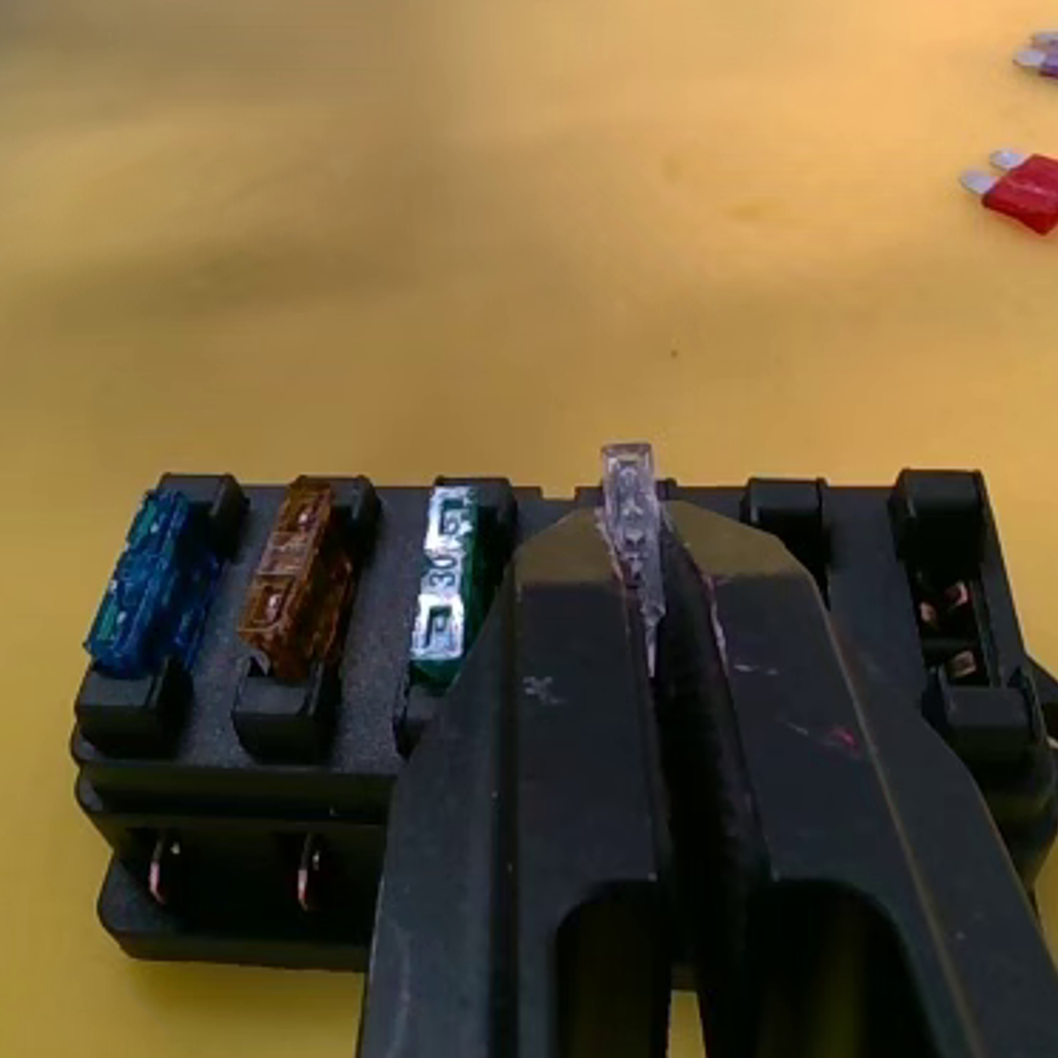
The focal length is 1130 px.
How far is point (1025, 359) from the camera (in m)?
0.170
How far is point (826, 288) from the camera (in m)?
0.185
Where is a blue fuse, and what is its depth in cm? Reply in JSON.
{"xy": [157, 592], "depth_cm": 11.6}
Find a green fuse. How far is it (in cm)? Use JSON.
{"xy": [450, 550], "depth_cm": 11.6}
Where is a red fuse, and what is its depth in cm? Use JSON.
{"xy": [1036, 191], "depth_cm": 19.3}
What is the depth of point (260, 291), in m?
0.194
